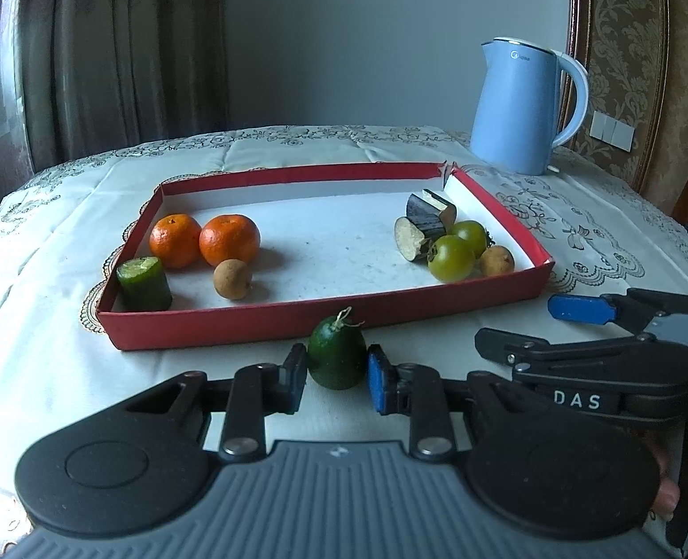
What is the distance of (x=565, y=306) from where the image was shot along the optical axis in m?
0.203

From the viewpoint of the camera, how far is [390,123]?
108.8cm

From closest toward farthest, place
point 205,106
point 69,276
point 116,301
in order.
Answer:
point 116,301
point 69,276
point 205,106

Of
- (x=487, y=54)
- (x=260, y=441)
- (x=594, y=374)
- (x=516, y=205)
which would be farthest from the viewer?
(x=487, y=54)

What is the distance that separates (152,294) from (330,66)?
1.105 m

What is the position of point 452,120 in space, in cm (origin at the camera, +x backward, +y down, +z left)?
(-103.4, -56.0, -38.8)

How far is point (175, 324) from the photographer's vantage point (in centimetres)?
16.1

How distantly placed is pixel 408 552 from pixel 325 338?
0.342ft

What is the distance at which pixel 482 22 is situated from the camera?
78.2 centimetres

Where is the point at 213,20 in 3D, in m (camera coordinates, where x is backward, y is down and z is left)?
(-0.882, -0.967, 0.487)

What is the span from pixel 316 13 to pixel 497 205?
1069 mm

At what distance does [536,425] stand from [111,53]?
1.007 meters

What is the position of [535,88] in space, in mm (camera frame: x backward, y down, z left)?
(-393, -298, -303)

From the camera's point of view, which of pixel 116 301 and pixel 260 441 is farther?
pixel 116 301

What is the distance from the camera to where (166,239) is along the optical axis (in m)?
0.211

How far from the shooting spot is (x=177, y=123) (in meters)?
0.962

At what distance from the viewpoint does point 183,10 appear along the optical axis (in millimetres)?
736

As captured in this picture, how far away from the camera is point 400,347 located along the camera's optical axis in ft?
0.623

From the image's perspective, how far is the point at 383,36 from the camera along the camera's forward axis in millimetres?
895

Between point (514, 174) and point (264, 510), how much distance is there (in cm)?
54.2

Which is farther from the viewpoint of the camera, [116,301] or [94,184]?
[94,184]

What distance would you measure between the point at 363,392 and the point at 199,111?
4.026 feet
